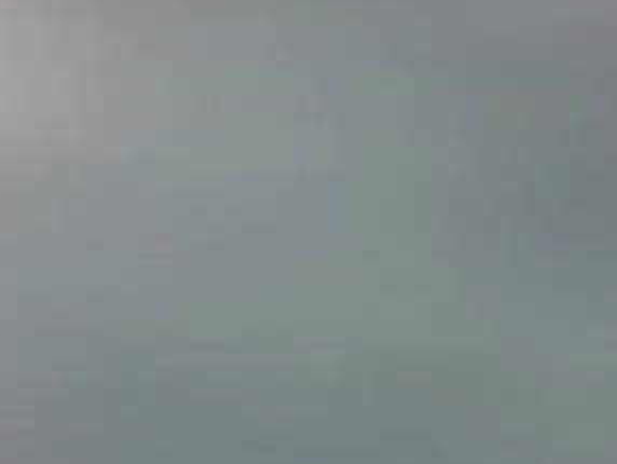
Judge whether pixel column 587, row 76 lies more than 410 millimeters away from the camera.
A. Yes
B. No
B. No
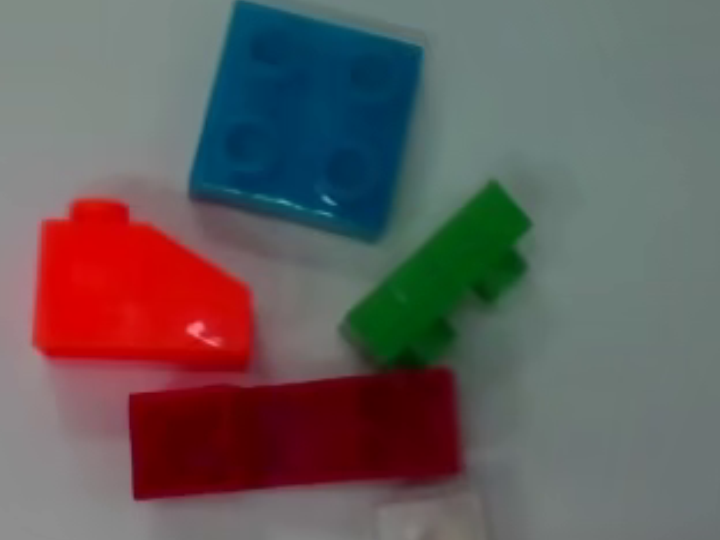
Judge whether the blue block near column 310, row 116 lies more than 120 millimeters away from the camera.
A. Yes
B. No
A. Yes
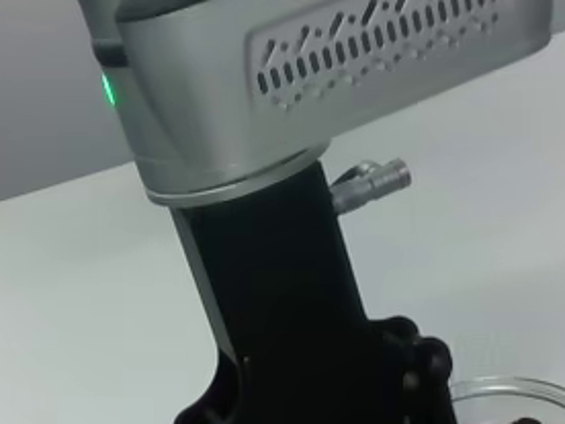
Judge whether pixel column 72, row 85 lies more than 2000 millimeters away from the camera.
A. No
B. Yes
A. No
